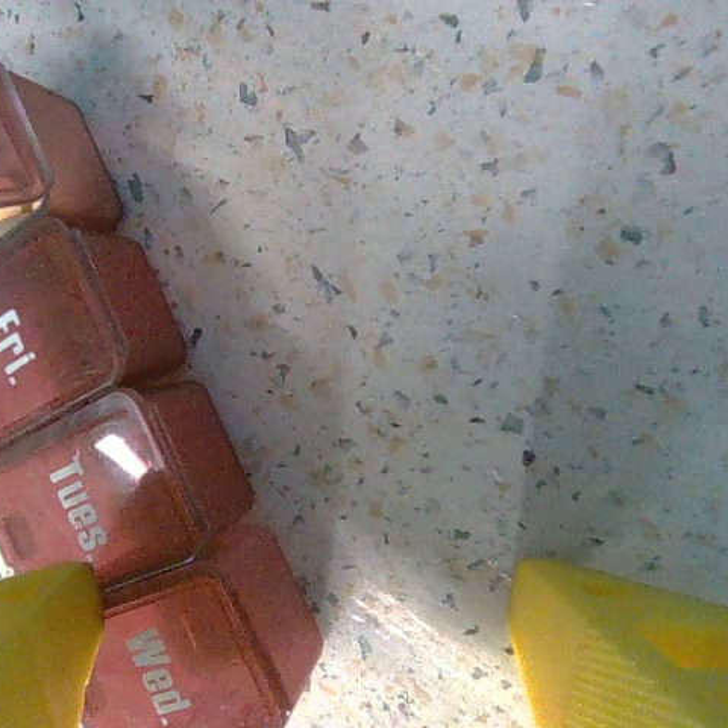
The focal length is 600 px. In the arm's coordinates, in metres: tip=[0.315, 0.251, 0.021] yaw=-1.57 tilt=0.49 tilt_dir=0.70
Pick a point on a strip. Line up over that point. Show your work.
Strip: at (96, 455)
Spot straight below the gripper: (326, 560)
Error right in the picture: about -0.030 m
Error up in the picture: about 0.022 m
Picture right, in the arm's axes = (cos(yaw), sin(yaw)) = (cos(-1.57), sin(-1.57)) = (0.001, -1.000)
Picture up, in the arm's axes = (-sin(yaw), cos(yaw)) = (1.000, 0.001)
Move = error right * picture right + error up * picture up = -0.030 * (0.001, -1.000) + 0.022 * (1.000, 0.001) = (0.022, 0.030) m
Goal = tip + move = (0.315, 0.251) + (0.022, 0.030) = (0.337, 0.281) m
Length of the move = sqrt(0.022^2 + 0.030^2) = 0.037 m
Lined up already (within 0.02 m)? 0.037 >= 0.02, so no
